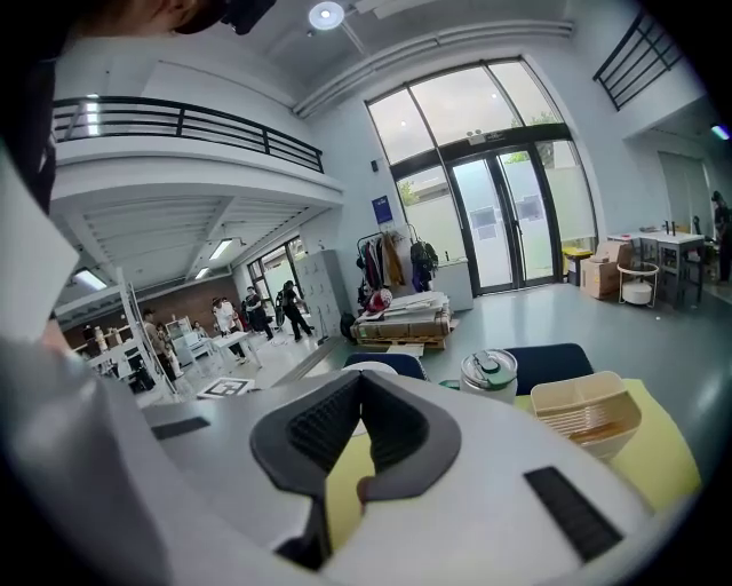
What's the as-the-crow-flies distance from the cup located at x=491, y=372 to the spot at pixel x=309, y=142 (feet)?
15.1ft.

